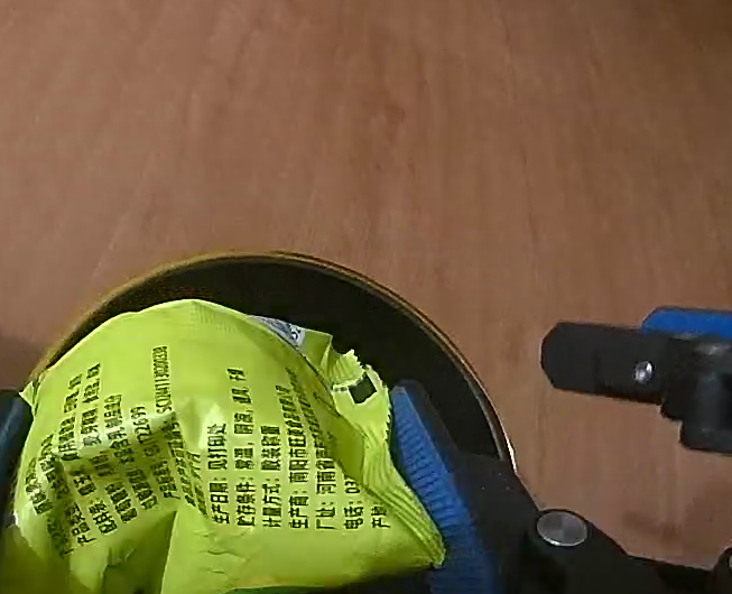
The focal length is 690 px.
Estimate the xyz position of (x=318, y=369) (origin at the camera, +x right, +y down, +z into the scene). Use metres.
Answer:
(-0.008, 0.013, 0.124)

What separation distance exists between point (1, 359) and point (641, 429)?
66.9 centimetres

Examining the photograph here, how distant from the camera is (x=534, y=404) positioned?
700 mm

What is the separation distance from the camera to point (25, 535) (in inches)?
3.28

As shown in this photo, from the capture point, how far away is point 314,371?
121mm

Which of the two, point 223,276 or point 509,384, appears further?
point 509,384

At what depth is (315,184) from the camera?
2.367ft

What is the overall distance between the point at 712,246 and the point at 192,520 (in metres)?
1.074

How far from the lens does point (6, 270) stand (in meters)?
0.534

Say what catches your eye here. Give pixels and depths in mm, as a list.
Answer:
- yellow-green snack bag (198, 451): 91 mm

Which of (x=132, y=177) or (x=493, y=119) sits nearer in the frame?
(x=132, y=177)

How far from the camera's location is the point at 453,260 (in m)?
0.746

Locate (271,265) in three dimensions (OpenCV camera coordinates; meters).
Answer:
(-0.047, -0.016, 0.345)

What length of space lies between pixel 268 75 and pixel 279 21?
0.360 ft

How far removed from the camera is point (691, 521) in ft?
2.359

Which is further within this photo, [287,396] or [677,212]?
[677,212]

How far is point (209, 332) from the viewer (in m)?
0.108

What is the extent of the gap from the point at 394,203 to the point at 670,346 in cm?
60.6
